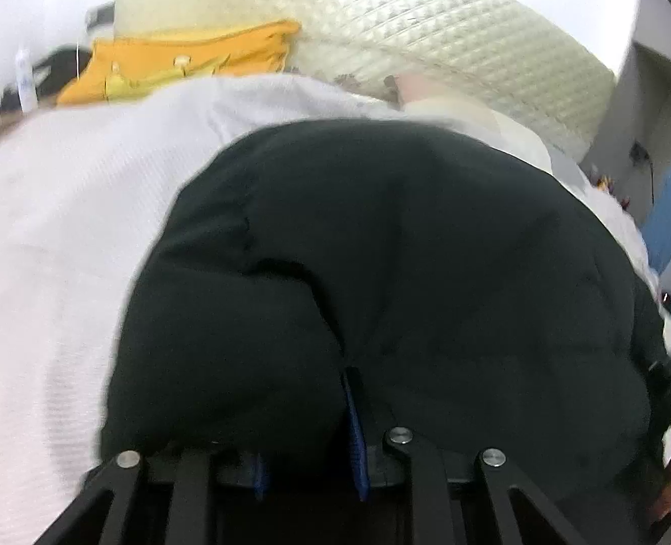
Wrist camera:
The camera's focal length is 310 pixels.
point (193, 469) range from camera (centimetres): 5.7
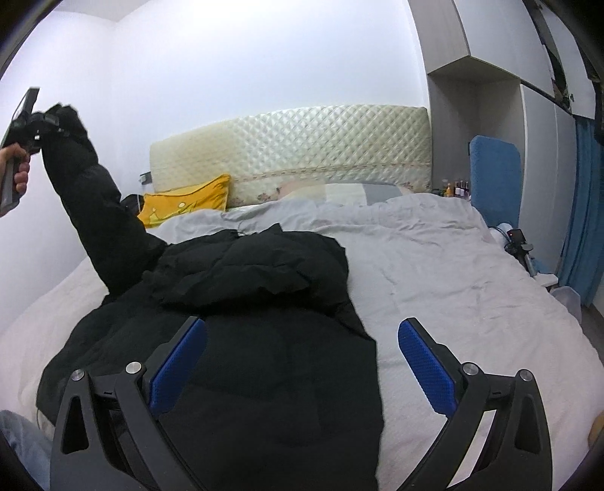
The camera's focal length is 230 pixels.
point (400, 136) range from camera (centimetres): 107.6
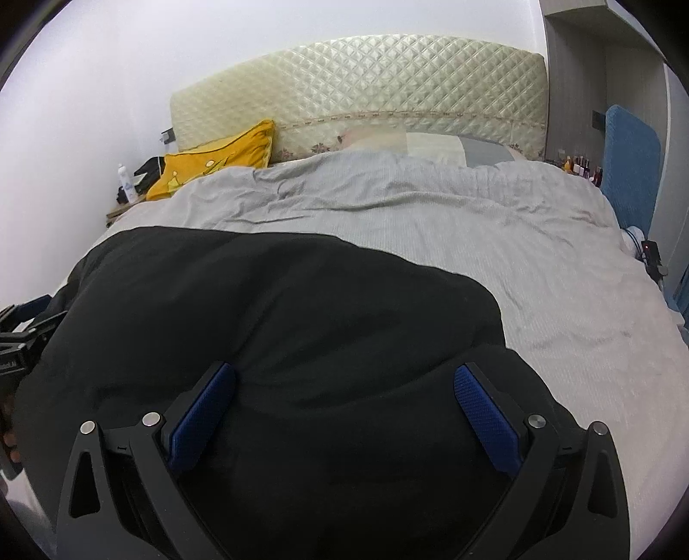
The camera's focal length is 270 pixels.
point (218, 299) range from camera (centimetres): 12.3
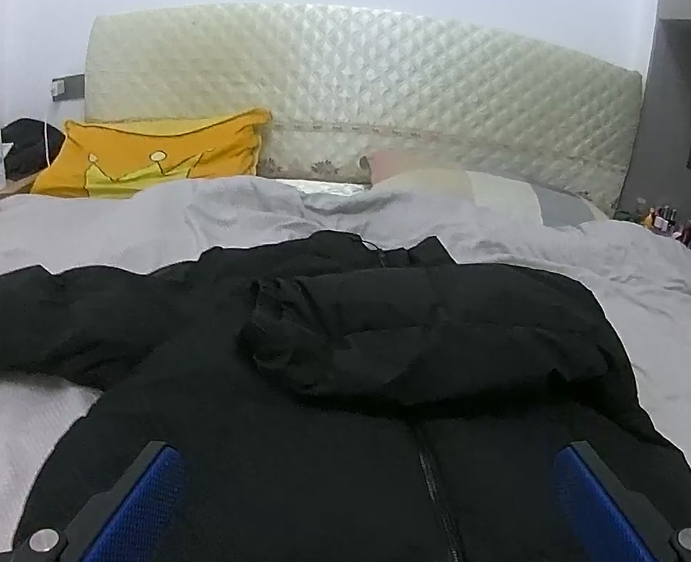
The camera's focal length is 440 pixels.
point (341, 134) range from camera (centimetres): 123.1
